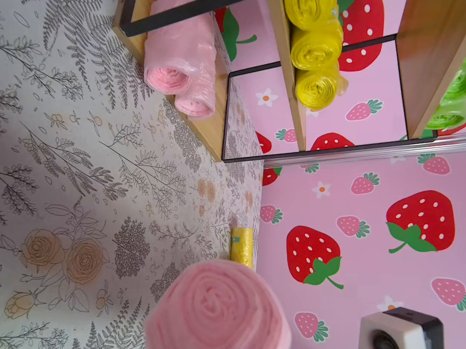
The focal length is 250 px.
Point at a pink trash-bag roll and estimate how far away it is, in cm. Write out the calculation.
Position in the image: (218, 337)
Edges: (145, 341), (290, 341)
Span in the image = 290 − 145 = 145 px
Physical span ≈ 4.5 cm
Depth = focal length × physical span / span in the image = 250 × 4.5 / 145 = 7.8 cm
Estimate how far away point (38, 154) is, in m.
0.193
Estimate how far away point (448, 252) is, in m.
0.667
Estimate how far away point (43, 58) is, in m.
0.199
